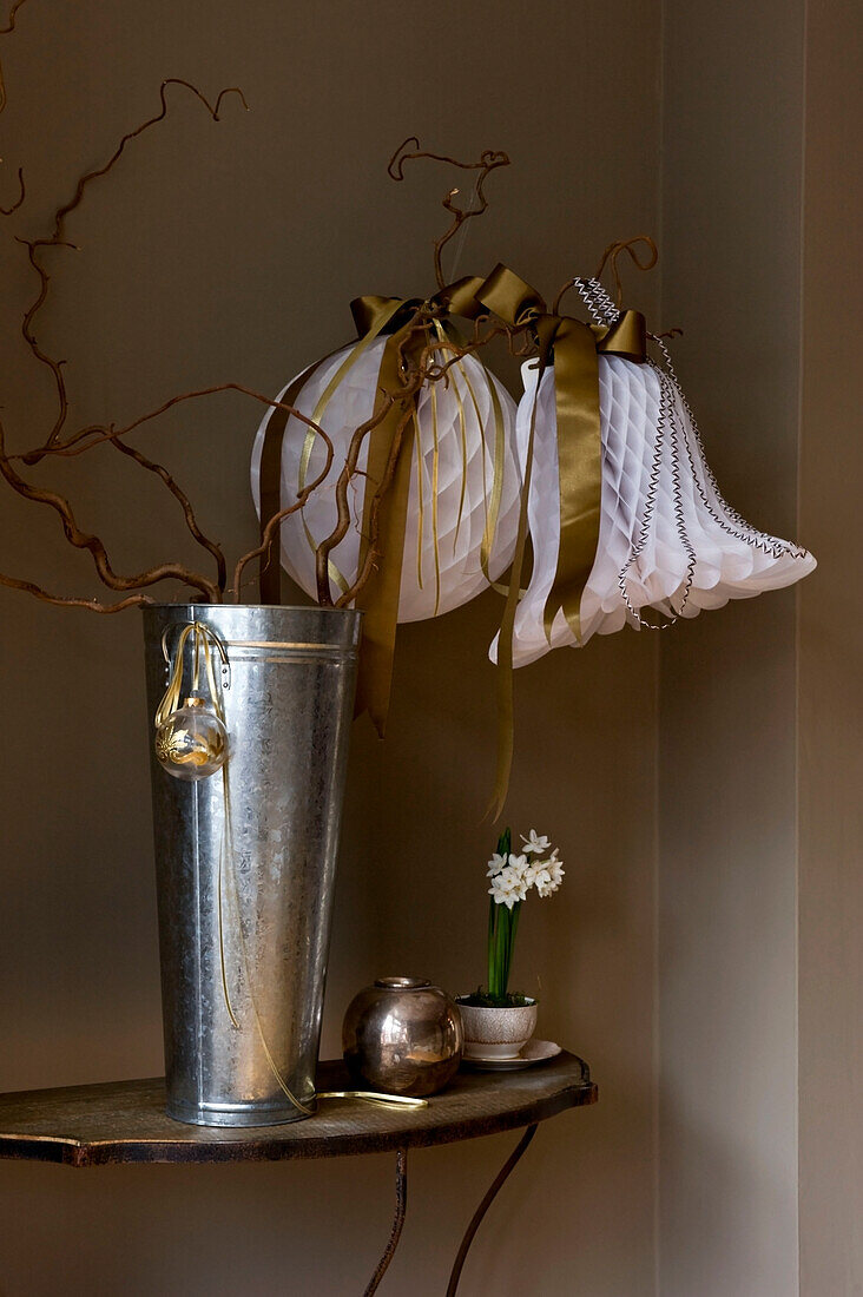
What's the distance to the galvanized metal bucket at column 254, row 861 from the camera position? 1.54 m.
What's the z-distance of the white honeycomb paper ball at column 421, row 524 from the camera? 1.67 m.
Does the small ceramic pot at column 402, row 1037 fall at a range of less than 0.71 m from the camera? No.
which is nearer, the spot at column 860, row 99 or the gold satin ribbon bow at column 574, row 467 The gold satin ribbon bow at column 574, row 467.
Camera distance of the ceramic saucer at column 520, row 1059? 1.77 m.
